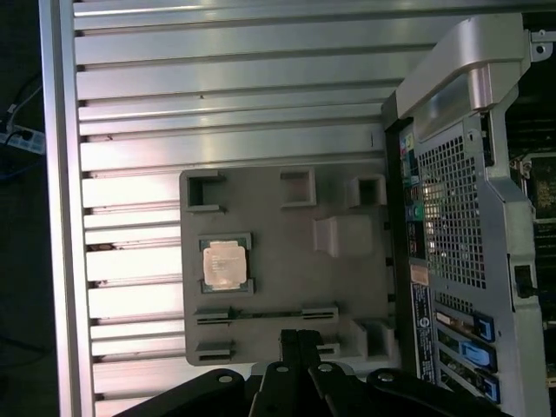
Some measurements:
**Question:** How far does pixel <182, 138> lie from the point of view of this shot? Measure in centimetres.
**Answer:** 37.6 centimetres.

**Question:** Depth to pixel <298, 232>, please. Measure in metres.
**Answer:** 0.368 metres.

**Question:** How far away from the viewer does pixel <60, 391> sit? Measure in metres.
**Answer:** 0.359 metres.

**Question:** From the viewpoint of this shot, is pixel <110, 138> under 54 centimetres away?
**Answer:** Yes.

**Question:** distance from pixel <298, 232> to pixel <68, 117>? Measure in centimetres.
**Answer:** 28.1 centimetres.

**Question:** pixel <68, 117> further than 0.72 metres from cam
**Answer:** No.

